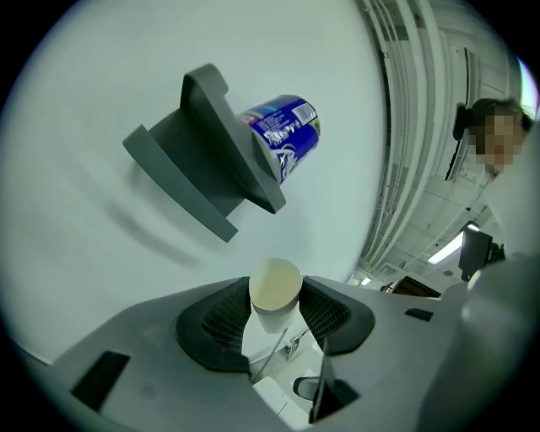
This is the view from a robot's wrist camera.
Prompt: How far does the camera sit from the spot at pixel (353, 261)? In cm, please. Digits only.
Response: 211.8

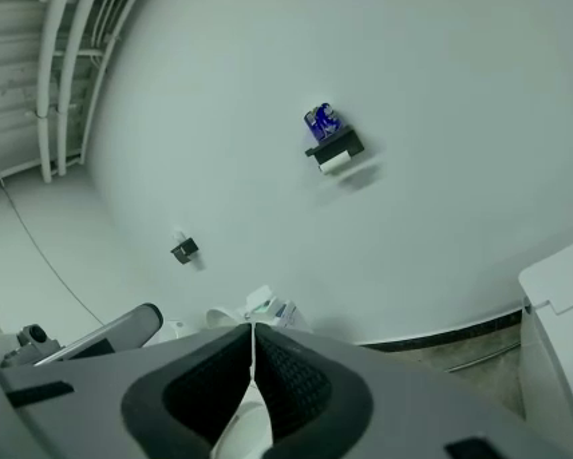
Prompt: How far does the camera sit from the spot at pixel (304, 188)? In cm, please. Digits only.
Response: 81.8

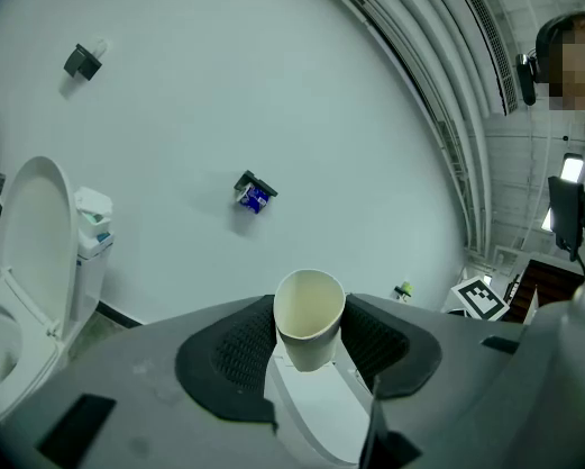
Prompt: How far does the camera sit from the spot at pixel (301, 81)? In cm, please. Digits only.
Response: 69.4

